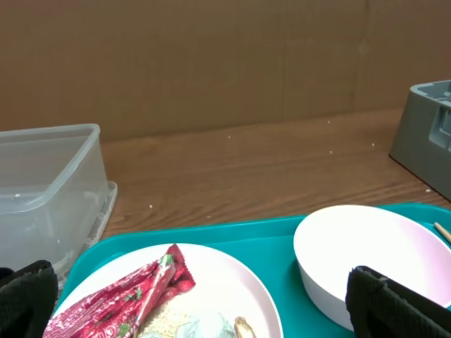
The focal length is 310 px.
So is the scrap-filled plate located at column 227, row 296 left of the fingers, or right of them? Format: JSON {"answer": "right"}
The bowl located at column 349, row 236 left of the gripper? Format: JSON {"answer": false}
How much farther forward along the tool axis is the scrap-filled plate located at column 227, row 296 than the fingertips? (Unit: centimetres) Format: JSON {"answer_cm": 12.3}
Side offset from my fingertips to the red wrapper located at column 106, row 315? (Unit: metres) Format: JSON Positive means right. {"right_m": -0.073}
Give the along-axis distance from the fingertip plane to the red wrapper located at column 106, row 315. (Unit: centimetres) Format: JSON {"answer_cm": 8.8}
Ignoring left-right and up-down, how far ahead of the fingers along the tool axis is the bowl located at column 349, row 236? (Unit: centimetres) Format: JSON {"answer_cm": 16.6}
